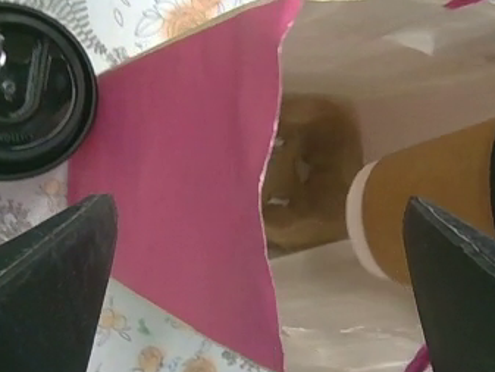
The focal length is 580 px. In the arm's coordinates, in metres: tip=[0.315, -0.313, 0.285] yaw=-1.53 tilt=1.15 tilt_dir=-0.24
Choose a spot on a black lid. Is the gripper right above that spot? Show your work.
Black lid: at (0, 94)
Where the gripper would land: (48, 233)
Error right in the picture ≈ -0.047 m
Error up in the picture ≈ 0.062 m
Picture right, in the arm's axes = (cos(yaw), sin(yaw)) = (cos(-1.53), sin(-1.53)) = (0.041, -0.999)
Picture up, in the arm's axes = (-sin(yaw), cos(yaw)) = (0.999, 0.041)
Move = error right × picture right + error up × picture up = -0.047 × (0.041, -0.999) + 0.062 × (0.999, 0.041) = (0.060, 0.049) m
Target = tip + move = (0.315, -0.313) + (0.060, 0.049) = (0.375, -0.264) m
Distance to move = √(0.060² + 0.049²) = 0.077 m
Lined up (within 0.02 m)? 0.077 ≥ 0.02, so no
